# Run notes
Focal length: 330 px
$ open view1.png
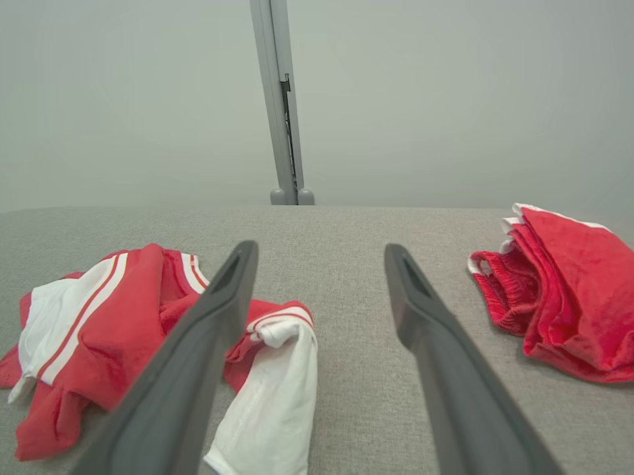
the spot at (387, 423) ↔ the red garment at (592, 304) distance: 169 mm
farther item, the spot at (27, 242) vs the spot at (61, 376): The spot at (27, 242)
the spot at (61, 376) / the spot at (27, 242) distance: 334 mm
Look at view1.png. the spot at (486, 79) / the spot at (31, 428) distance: 741 mm
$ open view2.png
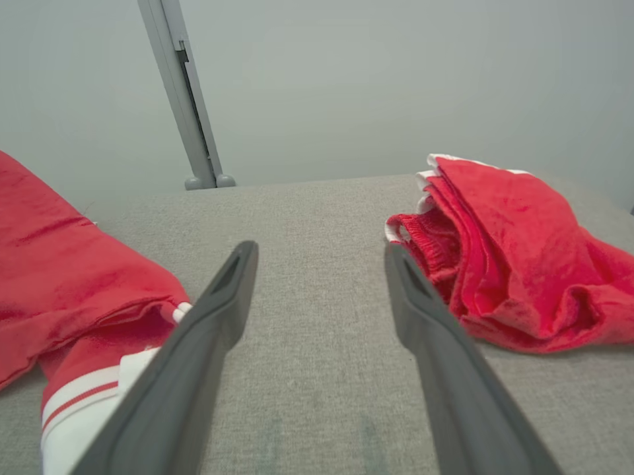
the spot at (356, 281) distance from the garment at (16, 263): 247 mm
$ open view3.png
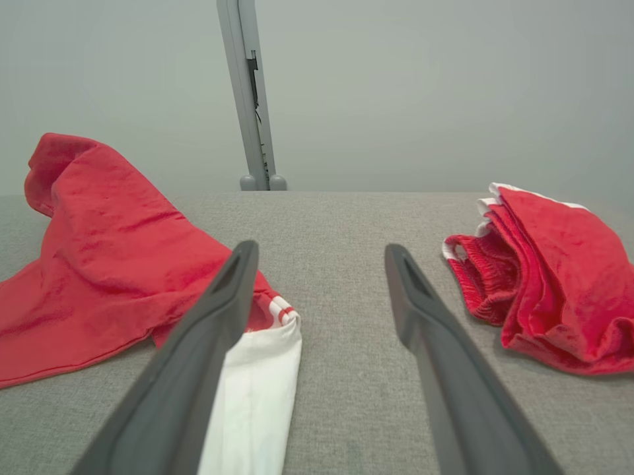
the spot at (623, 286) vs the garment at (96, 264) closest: The spot at (623, 286)
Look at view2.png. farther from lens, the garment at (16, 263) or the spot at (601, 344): The garment at (16, 263)
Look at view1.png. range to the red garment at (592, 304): 222 mm
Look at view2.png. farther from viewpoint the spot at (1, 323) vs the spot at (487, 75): The spot at (487, 75)
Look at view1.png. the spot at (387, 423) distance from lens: 211 mm
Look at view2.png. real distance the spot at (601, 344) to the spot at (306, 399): 180 mm
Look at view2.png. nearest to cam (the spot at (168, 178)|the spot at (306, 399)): The spot at (306, 399)
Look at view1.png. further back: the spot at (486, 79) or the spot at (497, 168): The spot at (497, 168)
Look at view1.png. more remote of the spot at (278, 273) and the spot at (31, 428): The spot at (278, 273)
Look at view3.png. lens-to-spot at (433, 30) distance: 534 mm
